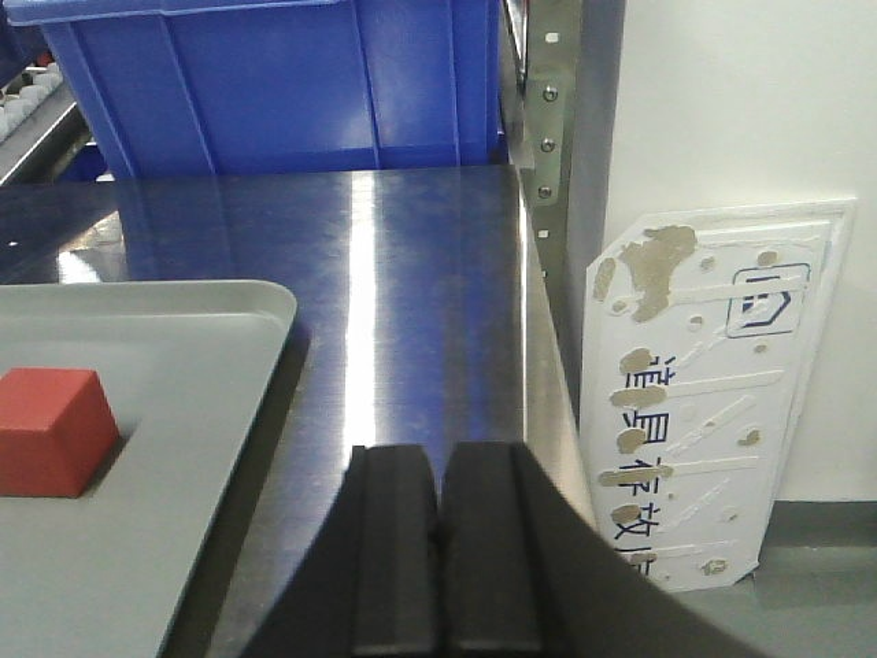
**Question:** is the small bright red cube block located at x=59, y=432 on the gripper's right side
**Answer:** no

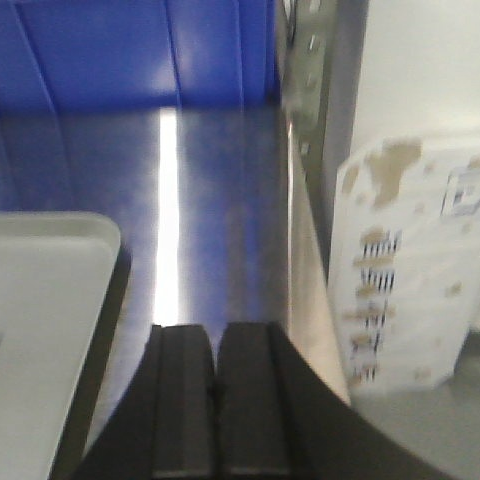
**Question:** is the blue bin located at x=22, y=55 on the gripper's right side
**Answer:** no

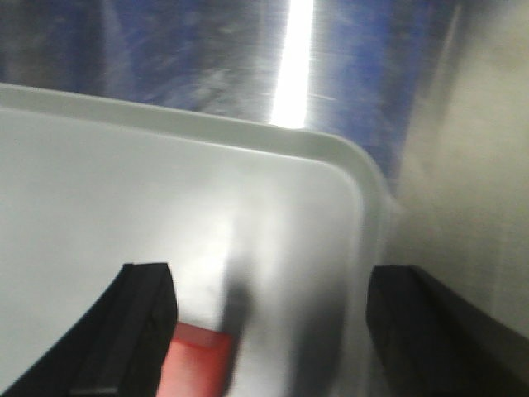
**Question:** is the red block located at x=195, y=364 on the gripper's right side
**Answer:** no

